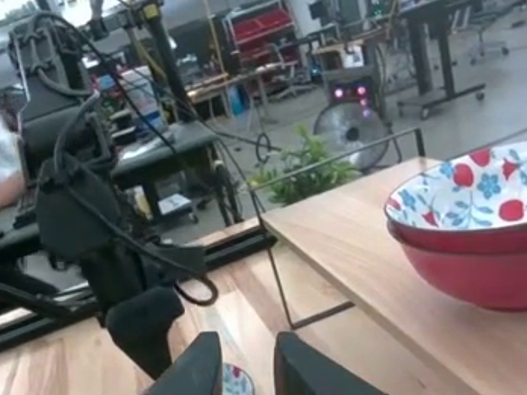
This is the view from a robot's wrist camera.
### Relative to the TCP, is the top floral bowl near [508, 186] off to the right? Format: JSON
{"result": true}

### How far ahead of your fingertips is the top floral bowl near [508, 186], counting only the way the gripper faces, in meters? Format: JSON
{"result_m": 0.204}

